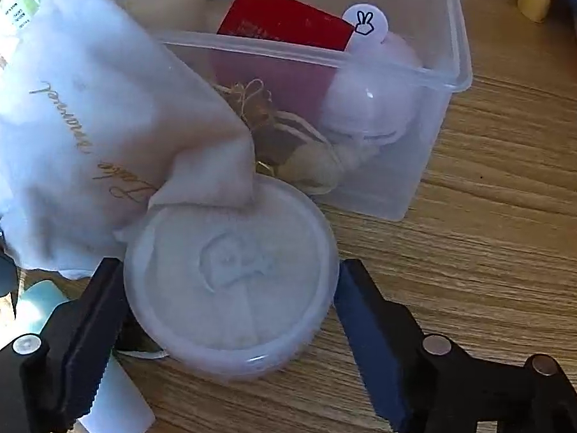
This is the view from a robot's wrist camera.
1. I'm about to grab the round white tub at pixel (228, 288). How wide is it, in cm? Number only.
6.2
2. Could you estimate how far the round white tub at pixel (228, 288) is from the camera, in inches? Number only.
4.2
